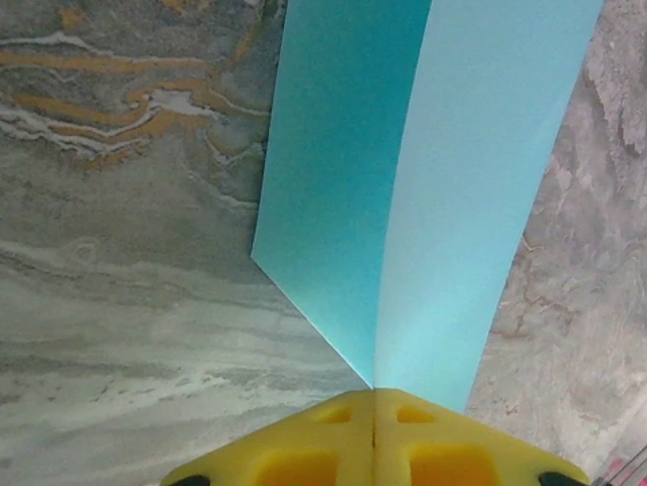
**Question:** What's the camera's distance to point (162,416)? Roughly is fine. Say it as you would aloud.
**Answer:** one hundred eight millimetres

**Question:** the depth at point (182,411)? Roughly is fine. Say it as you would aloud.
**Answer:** one hundred eleven millimetres

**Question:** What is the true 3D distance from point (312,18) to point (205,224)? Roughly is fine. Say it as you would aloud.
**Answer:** forty millimetres

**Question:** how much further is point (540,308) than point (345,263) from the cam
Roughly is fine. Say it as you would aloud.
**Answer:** one hundred seventeen millimetres

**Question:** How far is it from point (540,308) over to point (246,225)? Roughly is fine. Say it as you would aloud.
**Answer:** one hundred fifty-two millimetres

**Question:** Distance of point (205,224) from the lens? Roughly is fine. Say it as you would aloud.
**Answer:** ninety-six millimetres

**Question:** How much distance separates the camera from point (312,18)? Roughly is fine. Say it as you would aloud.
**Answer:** eighty-five millimetres

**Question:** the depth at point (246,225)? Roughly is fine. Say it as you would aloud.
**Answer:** one hundred two millimetres

